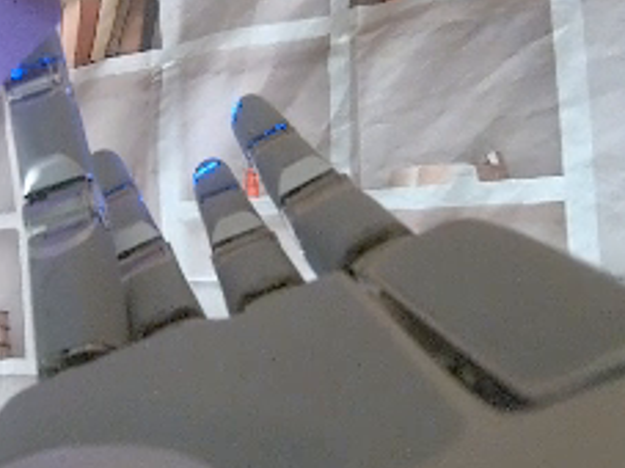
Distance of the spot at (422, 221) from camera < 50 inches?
yes
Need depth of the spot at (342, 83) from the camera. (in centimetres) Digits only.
55.1
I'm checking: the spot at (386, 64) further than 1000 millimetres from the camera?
no
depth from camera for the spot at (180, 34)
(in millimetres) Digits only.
598
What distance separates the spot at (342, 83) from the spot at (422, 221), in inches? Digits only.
5.0
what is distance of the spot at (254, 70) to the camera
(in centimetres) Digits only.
57.9
